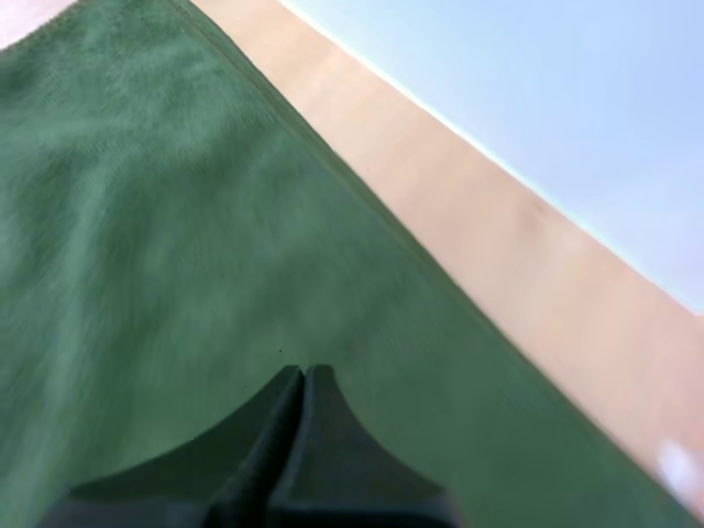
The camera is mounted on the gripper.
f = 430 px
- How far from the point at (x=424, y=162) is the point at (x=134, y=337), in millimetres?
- 139 millimetres
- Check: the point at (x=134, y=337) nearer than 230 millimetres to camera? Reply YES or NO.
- YES
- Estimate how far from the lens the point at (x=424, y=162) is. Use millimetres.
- 192 millimetres
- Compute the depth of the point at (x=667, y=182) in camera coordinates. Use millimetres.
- 156 millimetres
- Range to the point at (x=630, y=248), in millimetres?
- 176 millimetres
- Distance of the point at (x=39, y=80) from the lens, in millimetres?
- 186 millimetres
